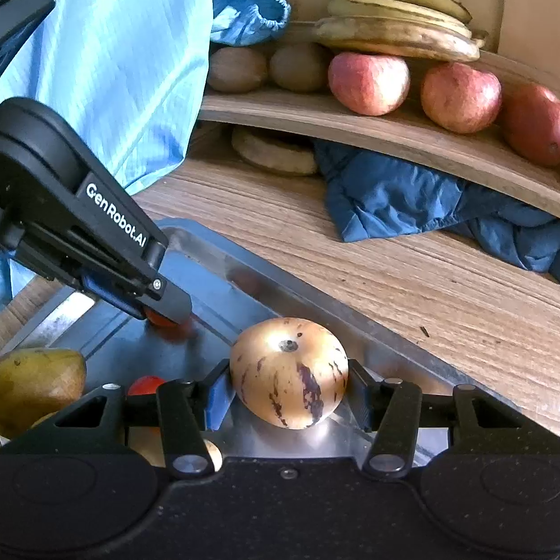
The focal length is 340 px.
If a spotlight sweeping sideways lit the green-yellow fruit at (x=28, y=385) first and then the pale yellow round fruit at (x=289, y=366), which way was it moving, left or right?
right
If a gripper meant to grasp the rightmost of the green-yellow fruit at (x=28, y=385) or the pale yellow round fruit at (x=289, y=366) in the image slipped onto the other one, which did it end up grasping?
the green-yellow fruit
